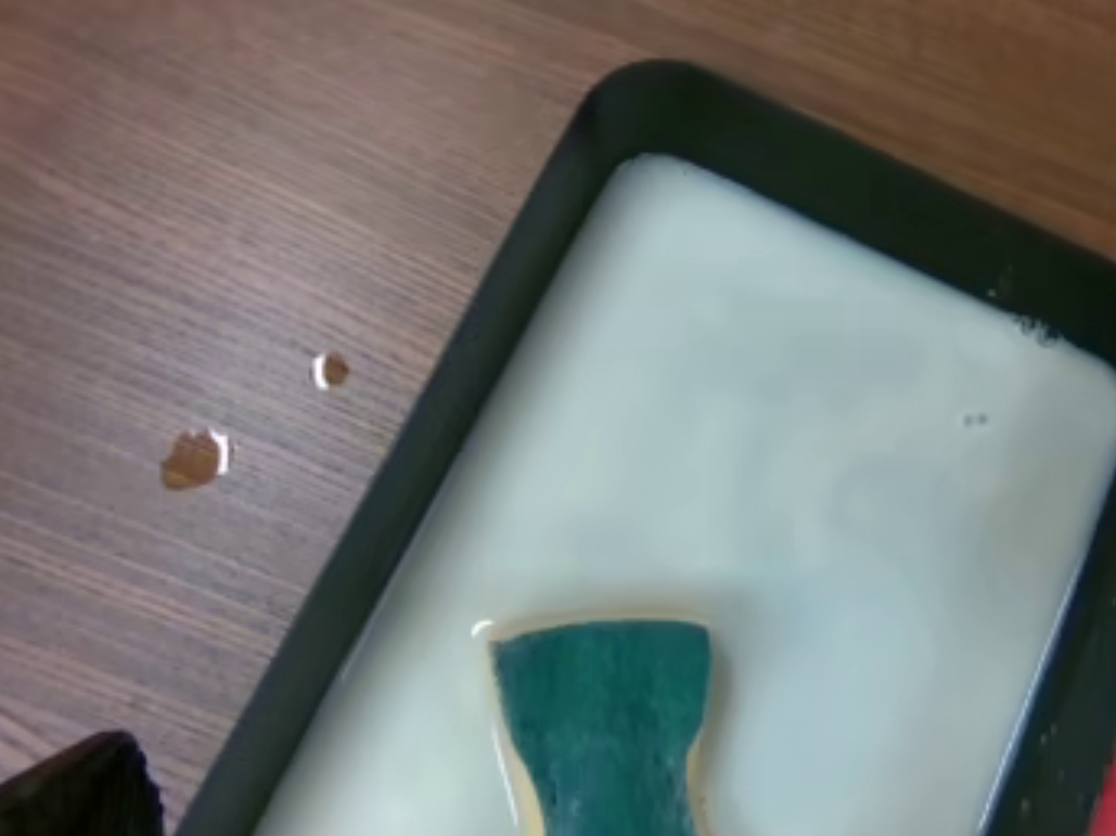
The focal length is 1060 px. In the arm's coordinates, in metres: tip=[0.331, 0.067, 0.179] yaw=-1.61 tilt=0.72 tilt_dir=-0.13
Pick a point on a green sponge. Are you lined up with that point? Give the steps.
Green sponge: at (603, 684)
Going straight down, the gripper lands at: (628, 734)
Offset right in the image ≈ -0.006 m
Offset up in the image ≈ 0.012 m
Image right, in the arm's axes = (cos(yaw), sin(yaw)) = (cos(-1.61), sin(-1.61)) = (-0.039, -0.999)
Image up, in the arm's axes = (-sin(yaw), cos(yaw)) = (0.999, -0.039)
Move = offset right × image right + offset up × image up = -0.006 × (-0.039, -0.999) + 0.012 × (0.999, -0.039) = (0.012, 0.006) m
Goal = tip + move = (0.331, 0.067) + (0.012, 0.006) = (0.343, 0.073) m
Distance to move = √(0.012² + 0.006²) = 0.013 m
Lined up (within 0.02 m)? 0.013 < 0.02, so yes
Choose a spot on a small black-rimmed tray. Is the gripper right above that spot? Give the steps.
Small black-rimmed tray: at (821, 418)
Going straight down, the gripper lands at: (628, 734)
Offset right in the image ≈ 0.054 m
Offset up in the image ≈ 0.087 m
Image right, in the arm's axes = (cos(yaw), sin(yaw)) = (cos(-1.61), sin(-1.61)) = (-0.039, -0.999)
Image up, in the arm's axes = (-sin(yaw), cos(yaw)) = (0.999, -0.039)
Move = offset right × image right + offset up × image up = 0.054 × (-0.039, -0.999) + 0.087 × (0.999, -0.039) = (0.085, -0.057) m
Goal = tip + move = (0.331, 0.067) + (0.085, -0.057) = (0.416, 0.010) m
Distance to move = √(0.085² + (-0.057)²) = 0.102 m
Lined up (within 0.02 m)? 0.102 ≥ 0.02, so no
